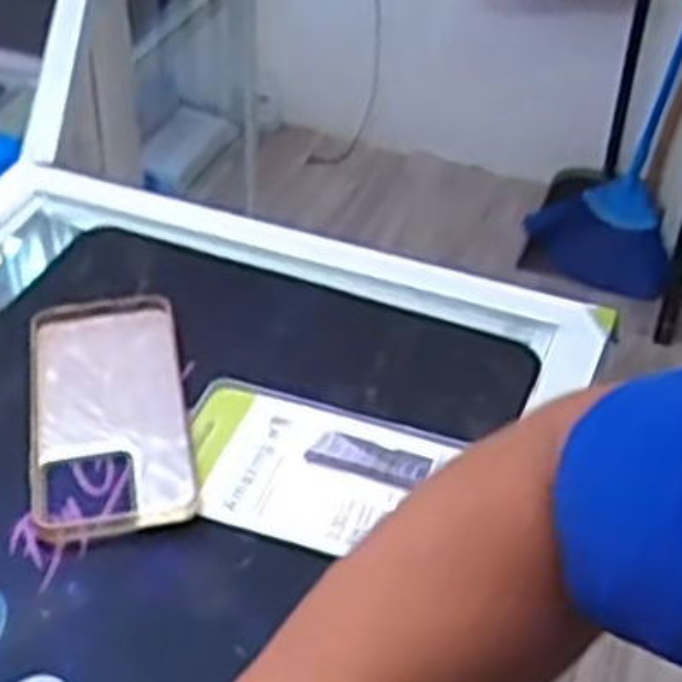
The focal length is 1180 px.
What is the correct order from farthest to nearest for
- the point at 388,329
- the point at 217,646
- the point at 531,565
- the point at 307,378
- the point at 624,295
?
the point at 624,295, the point at 388,329, the point at 307,378, the point at 217,646, the point at 531,565

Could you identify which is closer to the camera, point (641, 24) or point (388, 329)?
point (388, 329)

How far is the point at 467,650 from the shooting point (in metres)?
0.41

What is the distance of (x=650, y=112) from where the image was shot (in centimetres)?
258.9

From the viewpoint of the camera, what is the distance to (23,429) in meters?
0.59

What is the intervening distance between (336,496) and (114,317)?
175mm

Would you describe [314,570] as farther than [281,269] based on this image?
No

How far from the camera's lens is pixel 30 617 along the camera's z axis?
504 millimetres

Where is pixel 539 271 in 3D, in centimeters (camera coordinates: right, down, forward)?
(40.8, -14.3, 244.5)

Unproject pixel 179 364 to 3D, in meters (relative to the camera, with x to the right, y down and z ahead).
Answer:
(-0.086, 0.013, 0.622)

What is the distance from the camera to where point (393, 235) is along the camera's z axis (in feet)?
9.69

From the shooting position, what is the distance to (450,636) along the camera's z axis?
40.6cm

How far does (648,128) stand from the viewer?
2586mm

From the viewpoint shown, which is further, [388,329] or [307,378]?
[388,329]

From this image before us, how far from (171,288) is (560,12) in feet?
6.60

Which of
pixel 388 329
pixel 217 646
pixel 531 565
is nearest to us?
pixel 531 565

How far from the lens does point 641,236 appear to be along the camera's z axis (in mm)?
2497

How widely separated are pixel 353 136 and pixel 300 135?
17.6 centimetres

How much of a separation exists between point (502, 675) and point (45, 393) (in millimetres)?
298

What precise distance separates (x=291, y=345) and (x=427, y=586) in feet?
0.82

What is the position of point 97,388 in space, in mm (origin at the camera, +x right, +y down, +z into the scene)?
(-127, 25, 609)

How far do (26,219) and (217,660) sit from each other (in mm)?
369

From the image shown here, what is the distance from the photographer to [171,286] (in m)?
0.69
